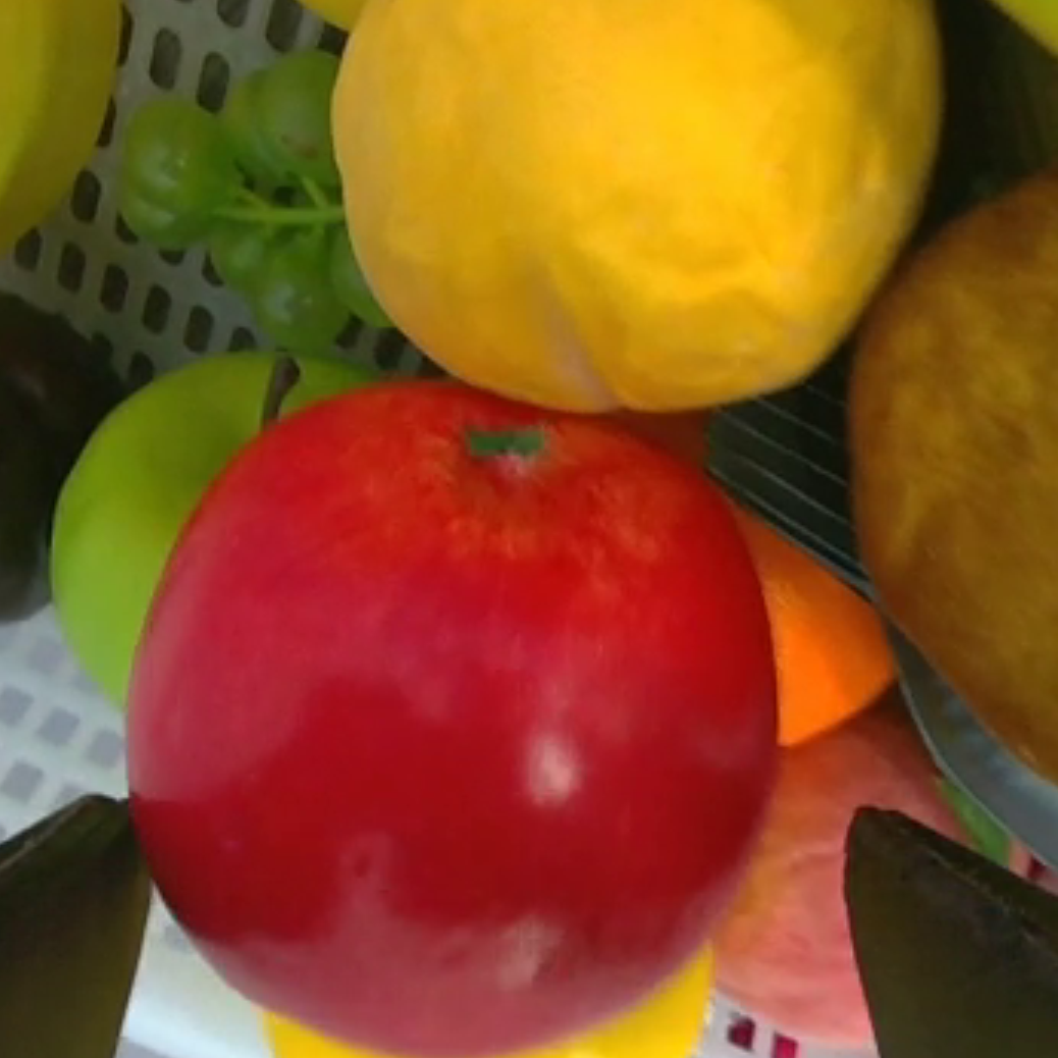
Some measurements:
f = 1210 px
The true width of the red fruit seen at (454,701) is three inches.
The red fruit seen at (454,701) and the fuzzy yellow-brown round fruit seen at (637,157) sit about two inches from each other.
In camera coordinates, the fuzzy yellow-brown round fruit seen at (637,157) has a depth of four inches.
